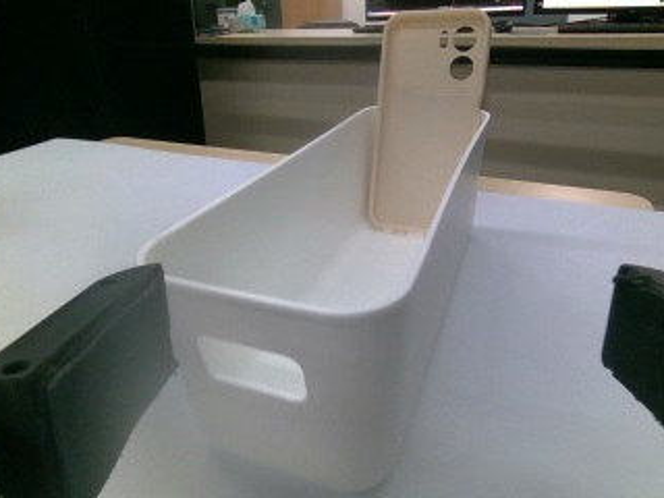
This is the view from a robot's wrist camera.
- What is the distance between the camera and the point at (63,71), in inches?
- About 59.9 in
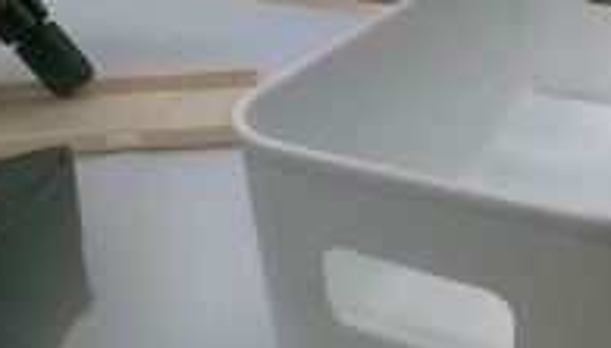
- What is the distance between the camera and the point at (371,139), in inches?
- About 8.6 in
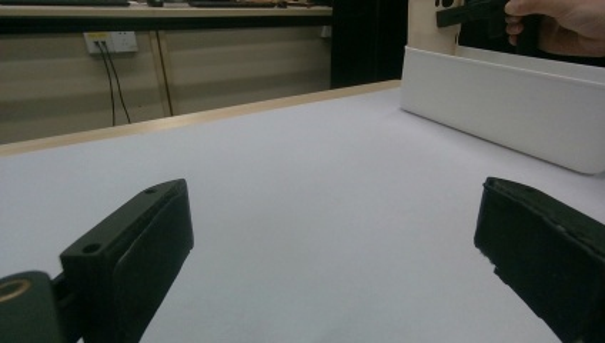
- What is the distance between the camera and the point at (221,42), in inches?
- About 57.7 in
